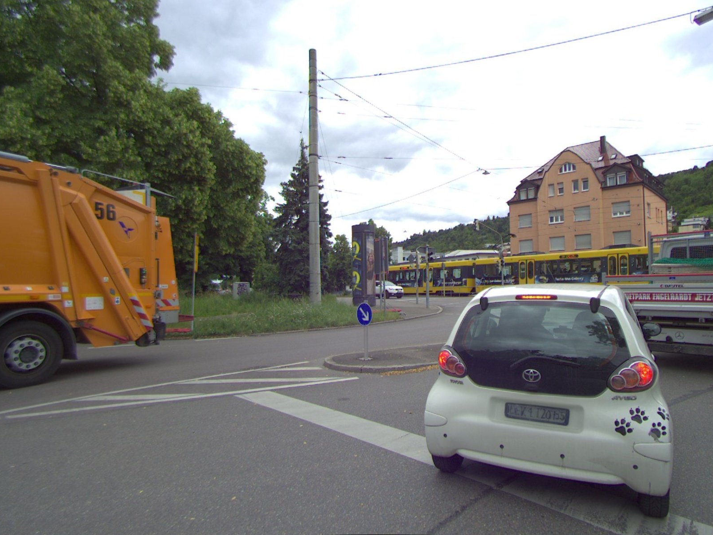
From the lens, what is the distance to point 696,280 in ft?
25.8

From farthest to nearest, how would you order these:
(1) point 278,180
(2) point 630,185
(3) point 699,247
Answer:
(2) point 630,185
(1) point 278,180
(3) point 699,247

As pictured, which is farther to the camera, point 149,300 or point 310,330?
point 310,330

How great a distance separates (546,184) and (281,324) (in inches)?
1833

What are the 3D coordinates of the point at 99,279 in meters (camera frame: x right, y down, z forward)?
(-4.51, 0.21, 8.03)

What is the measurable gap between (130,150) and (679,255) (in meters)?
16.1

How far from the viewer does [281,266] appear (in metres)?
32.2

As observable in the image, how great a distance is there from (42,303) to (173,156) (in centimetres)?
929

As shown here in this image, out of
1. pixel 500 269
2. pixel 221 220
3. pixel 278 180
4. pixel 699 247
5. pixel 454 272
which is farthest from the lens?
pixel 454 272

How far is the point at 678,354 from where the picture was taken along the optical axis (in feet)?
25.3

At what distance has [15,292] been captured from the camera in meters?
6.84

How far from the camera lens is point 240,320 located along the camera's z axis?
17.0m

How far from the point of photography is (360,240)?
87.1ft

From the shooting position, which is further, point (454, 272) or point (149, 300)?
point (454, 272)

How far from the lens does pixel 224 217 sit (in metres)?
19.0

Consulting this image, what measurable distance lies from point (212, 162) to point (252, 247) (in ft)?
74.8

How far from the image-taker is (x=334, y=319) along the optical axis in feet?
56.0

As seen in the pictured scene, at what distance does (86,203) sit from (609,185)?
5274 cm

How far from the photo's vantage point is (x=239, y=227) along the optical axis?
19.6 metres

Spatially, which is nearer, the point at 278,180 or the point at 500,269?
the point at 278,180

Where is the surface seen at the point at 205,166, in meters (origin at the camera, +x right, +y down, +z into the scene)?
(-5.24, -3.39, 15.72)

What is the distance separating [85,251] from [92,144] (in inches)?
385

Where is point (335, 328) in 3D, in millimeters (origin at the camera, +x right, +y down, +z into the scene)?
(-702, 2027, 15095)
